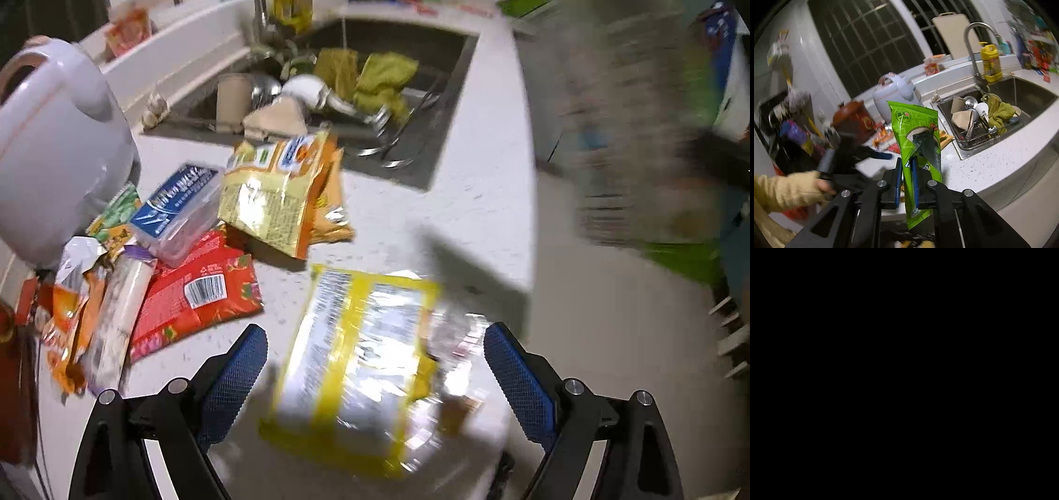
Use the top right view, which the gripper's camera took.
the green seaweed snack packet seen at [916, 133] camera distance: 4.8 inches
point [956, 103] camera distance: 19.9 inches
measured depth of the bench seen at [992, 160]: 8.4 inches
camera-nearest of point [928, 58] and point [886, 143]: point [886, 143]
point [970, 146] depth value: 10.9 inches
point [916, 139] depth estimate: 4.8 inches
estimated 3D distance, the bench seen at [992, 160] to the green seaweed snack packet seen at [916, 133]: 8.6 inches
